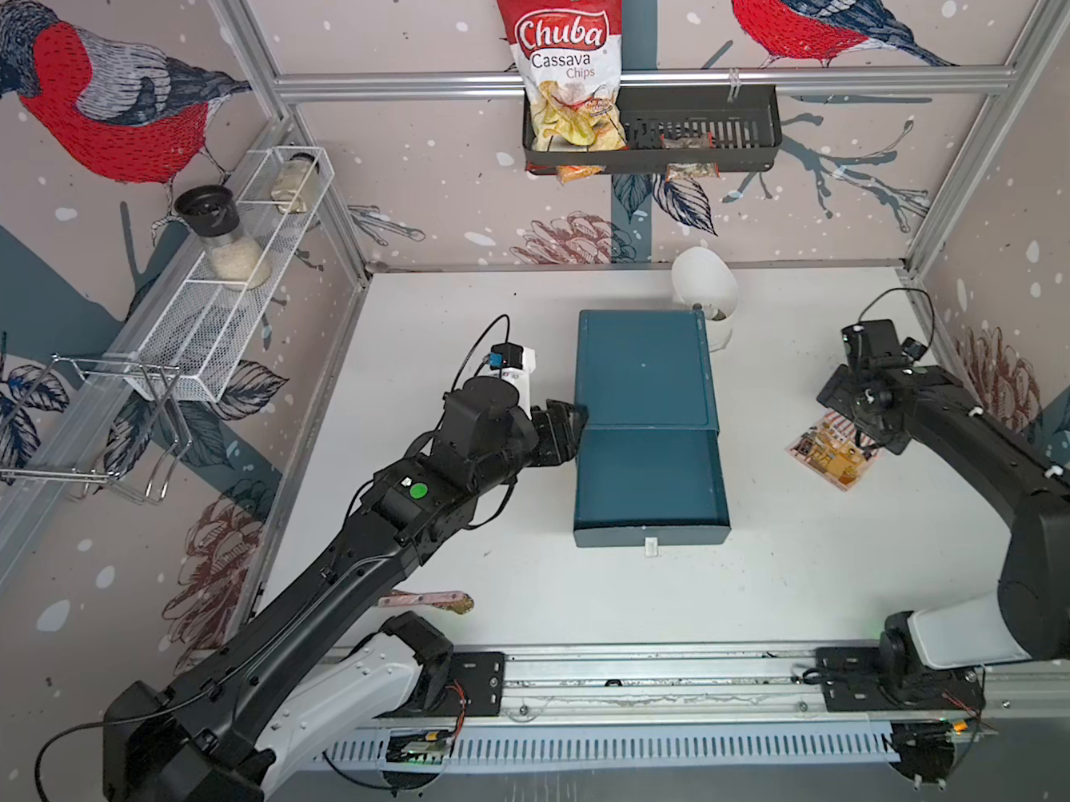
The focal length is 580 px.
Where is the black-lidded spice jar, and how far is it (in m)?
(233, 260), 0.741 m
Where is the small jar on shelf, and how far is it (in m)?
(292, 192), 0.843 m
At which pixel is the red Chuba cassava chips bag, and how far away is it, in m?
(566, 38), 0.824 m
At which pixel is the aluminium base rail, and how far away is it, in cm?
(745, 674), 75.7 cm
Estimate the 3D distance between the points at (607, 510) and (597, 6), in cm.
68.8
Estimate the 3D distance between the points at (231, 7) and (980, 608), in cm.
117.4
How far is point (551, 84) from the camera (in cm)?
85.5
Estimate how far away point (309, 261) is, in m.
1.09
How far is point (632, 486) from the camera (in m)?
0.76
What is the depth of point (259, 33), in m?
0.88
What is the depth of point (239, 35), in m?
0.86
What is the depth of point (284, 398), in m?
1.00
